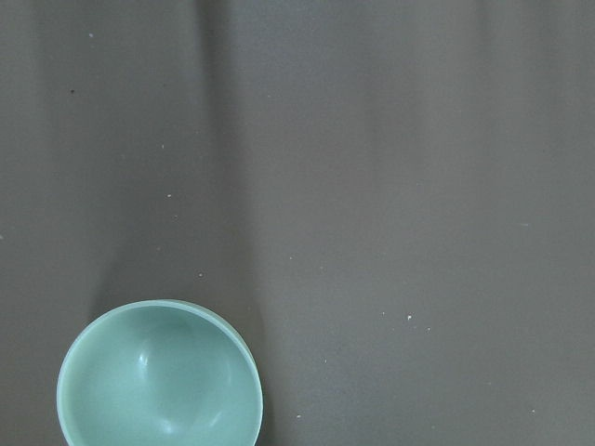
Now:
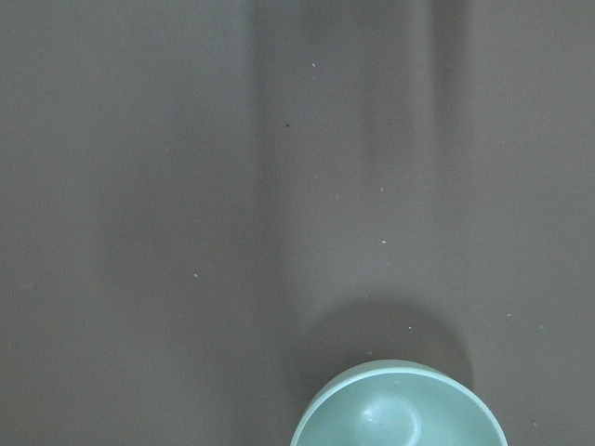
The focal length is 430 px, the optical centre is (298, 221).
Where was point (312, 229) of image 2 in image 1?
[103, 186]
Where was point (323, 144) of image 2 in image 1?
[106, 107]
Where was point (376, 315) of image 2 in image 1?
[168, 265]
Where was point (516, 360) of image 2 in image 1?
[301, 300]
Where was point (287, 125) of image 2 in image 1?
[72, 92]
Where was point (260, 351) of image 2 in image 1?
[65, 305]
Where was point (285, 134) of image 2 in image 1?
[71, 100]
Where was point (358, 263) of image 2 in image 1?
[147, 217]
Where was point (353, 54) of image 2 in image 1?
[126, 23]
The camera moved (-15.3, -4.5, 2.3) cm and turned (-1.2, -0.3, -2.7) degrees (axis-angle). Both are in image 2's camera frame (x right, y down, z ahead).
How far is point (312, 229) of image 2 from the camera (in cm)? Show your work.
Match in image 1: (103, 186)
Lens distortion: small
With the camera's turn undone = (103, 186) rotated by (1.2, 0.3, 2.7) degrees = (107, 168)
Disparity in x = 107 - 312 = -205 px
Pixels from centre = 107 - 298 = -191 px
Depth = (focal length * move right - pixels from centre * move ahead) / disparity = (430 * (-15.3) - (-191) * 2.3) / (-205) = (-6579 - (-439.3)) / (-205) = -6139.7 / (-205) = 29.9 cm
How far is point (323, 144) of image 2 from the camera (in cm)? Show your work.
Match in image 1: (106, 107)
Lens distortion: small
With the camera's turn undone = (106, 107) rotated by (1.2, 0.3, 2.7) degrees = (113, 89)
Disparity in x = 113 - 323 = -210 px
Pixels from centre = 113 - 298 = -185 px
Depth = (focal length * move right - pixels from centre * move ahead) / disparity = (430 * (-15.3) - (-185) * 2.3) / (-210) = (-6579 - (-425.5)) / (-210) = -6153.5 / (-210) = 29.3 cm
